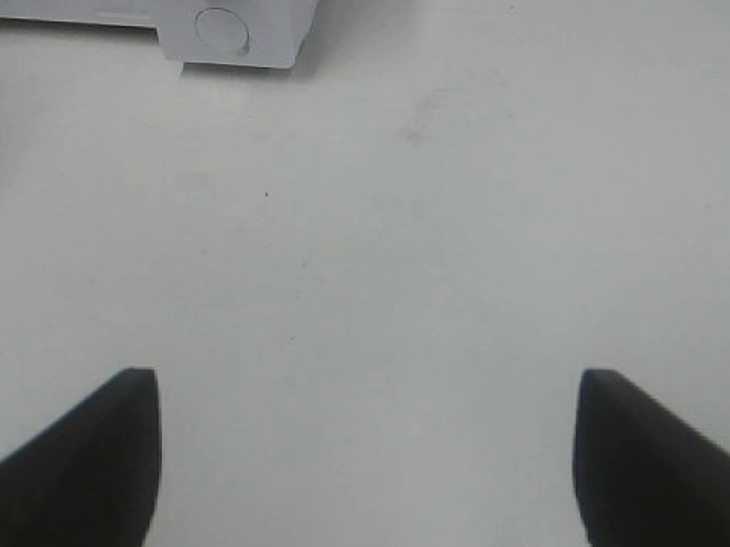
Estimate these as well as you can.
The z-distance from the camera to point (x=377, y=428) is 15 in.
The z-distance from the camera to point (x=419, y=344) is 16 in.
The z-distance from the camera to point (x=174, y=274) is 17 in.
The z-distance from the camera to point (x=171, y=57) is 20 in.
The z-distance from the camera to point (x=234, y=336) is 16 in.
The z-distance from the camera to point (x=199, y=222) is 18 in.
